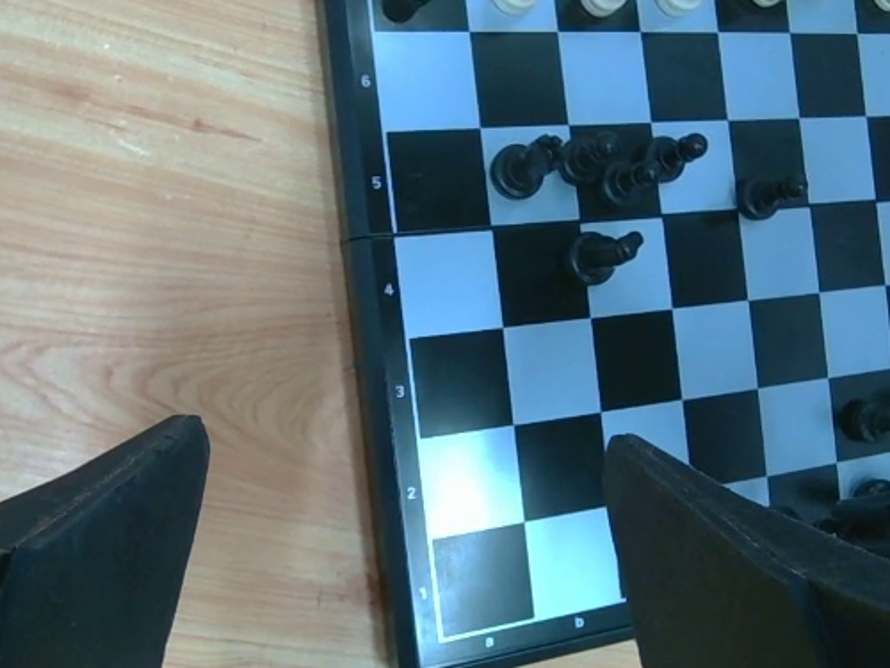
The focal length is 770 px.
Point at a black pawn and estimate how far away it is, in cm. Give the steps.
Pixel: (766, 196)
Edges: (737, 200), (806, 195)
Apparent span = sqrt((806 - 737)^2 + (200 - 195)^2) = 69 px
True span ≈ 2.2 cm
Distance = focal length * true span / apparent span = 770 * 2.2 / 69 = 24.6 cm
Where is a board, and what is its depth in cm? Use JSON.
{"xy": [849, 300], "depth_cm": 28.4}
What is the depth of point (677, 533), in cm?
10.8
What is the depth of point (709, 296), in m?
0.268
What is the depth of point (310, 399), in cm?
24.7
